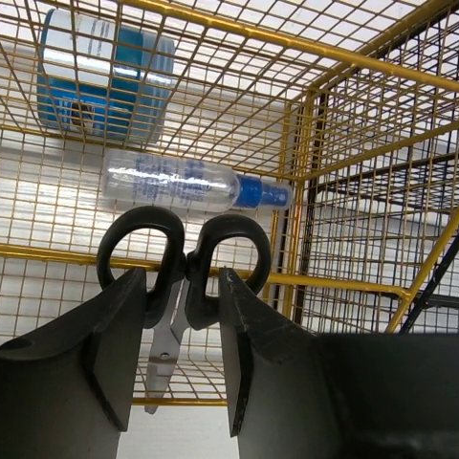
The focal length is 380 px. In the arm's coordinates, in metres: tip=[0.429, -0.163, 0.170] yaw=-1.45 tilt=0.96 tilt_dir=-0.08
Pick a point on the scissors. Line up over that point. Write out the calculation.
Scissors: pixel (182, 277)
Spot straight below the gripper: (180, 275)
Offset right in the image ≈ 0.001 m
Offset up in the image ≈ -0.001 m
Image right, in the arm's axes = (cos(yaw), sin(yaw)) = (cos(-1.45), sin(-1.45)) = (0.121, -0.993)
Image up, in the arm's axes = (-sin(yaw), cos(yaw)) = (0.993, 0.121)
Move = offset right * image right + offset up * image up = 0.001 * (0.121, -0.993) + (-0.001) * (0.993, 0.121) = (-0.001, -0.001) m
Target = tip + move = (0.429, -0.163) + (-0.001, -0.001) = (0.428, -0.164) m
Length of the move = sqrt((-0.001)^2 + (-0.001)^2) = 0.001 m
Already lined up (within 0.02 m)? 0.001 < 0.02, so yes
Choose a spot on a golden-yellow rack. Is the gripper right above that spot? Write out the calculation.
Golden-yellow rack: pixel (11, 250)
Spot straight below the gripper: (180, 275)
Offset right in the image ≈ -0.065 m
Offset up in the image ≈ 0.010 m
Image right, in the arm's axes = (cos(yaw), sin(yaw)) = (cos(-1.45), sin(-1.45)) = (0.121, -0.993)
Image up, in the arm's axes = (-sin(yaw), cos(yaw)) = (0.993, 0.121)
Move = offset right * image right + offset up * image up = -0.065 * (0.121, -0.993) + 0.010 * (0.993, 0.121) = (0.002, 0.066) m
Target = tip + move = (0.429, -0.163) + (0.002, 0.066) = (0.431, -0.097) m
Length of the move = sqrt(0.002^2 + 0.066^2) = 0.066 m
Lined up (within 0.02 m)? 0.066 >= 0.02, so no
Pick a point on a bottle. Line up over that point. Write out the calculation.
Bottle: pixel (172, 181)
Spot straight below the gripper: (180, 275)
Offset right in the image ≈ 0.019 m, after correcting for the viewing angle (in raw pixels, the point is left of the landing spot)
Offset up in the image ≈ 0.057 m
Image right, in the arm's axes = (cos(yaw), sin(yaw)) = (cos(-1.45), sin(-1.45)) = (0.121, -0.993)
Image up, in the arm's axes = (-sin(yaw), cos(yaw)) = (0.993, 0.121)
Move = offset right * image right + offset up * image up = 0.019 * (0.121, -0.993) + 0.057 * (0.993, 0.121) = (0.059, -0.012) m
Target = tip + move = (0.429, -0.163) + (0.059, -0.012) = (0.488, -0.175) m
Length of the move = sqrt(0.059^2 + (-0.012)^2) = 0.060 m
Already lined up (within 0.02 m)? 0.060 >= 0.02, so no
